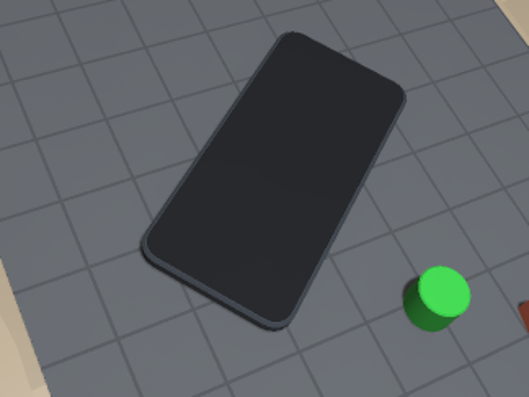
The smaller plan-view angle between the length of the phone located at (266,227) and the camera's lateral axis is 63°.
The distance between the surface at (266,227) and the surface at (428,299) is 79 millimeters.
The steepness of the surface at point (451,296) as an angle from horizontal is 0°.
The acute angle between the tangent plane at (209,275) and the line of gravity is 90°.
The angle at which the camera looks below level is 59°.
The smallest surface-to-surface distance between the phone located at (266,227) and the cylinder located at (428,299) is 41 millimeters.
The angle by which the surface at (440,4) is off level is 0°.
